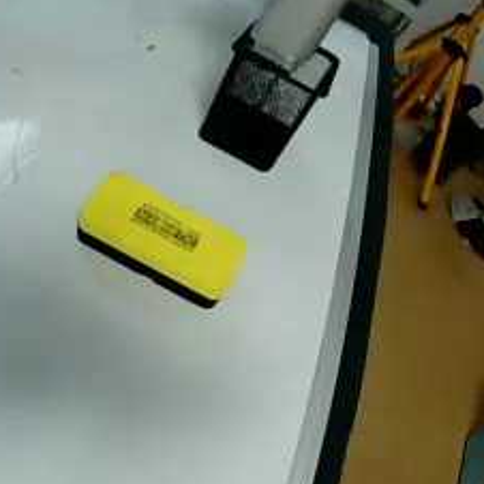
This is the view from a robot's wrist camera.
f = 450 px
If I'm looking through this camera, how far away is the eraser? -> About 29.2 centimeters.
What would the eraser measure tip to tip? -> About 11.5 centimeters.
